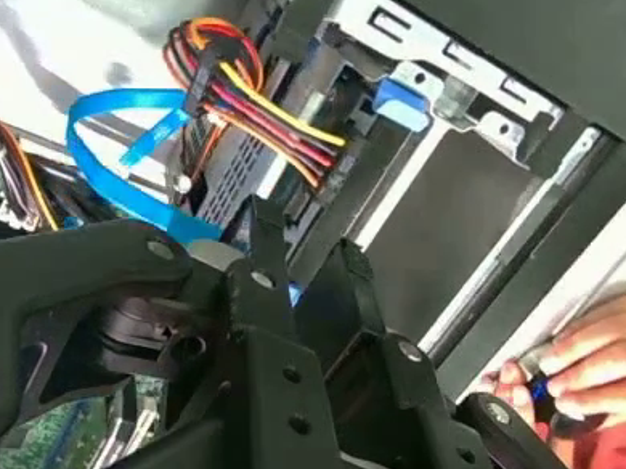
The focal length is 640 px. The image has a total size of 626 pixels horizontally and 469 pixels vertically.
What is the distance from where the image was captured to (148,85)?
33.4cm

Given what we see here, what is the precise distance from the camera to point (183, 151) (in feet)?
0.977

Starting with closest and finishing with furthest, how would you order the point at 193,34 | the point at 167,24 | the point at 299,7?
the point at 299,7 → the point at 193,34 → the point at 167,24

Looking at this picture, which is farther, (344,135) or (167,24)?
(167,24)

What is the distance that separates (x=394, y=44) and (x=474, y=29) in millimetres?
21

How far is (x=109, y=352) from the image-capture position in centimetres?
10.7

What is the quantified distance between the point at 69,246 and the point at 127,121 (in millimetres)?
255

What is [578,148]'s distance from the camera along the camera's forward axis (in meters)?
0.213

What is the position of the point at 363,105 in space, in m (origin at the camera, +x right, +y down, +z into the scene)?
(0.015, -0.040, 0.202)

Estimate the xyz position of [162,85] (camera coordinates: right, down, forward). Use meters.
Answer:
(-0.079, -0.078, 0.335)

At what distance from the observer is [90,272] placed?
0.313 ft

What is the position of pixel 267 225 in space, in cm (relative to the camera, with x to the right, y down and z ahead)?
(-1.1, -0.2, 14.7)

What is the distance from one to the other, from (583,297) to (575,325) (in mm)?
22

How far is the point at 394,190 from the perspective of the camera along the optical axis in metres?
0.219

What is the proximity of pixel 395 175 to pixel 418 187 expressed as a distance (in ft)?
0.312

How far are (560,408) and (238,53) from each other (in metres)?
0.392

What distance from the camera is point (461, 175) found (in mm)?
283

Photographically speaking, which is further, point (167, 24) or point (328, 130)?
point (167, 24)

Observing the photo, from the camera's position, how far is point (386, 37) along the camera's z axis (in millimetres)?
178

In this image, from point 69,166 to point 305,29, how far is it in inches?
8.23

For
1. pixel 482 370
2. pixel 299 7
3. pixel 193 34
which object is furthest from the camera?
pixel 482 370

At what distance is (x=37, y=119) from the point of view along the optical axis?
32.6cm
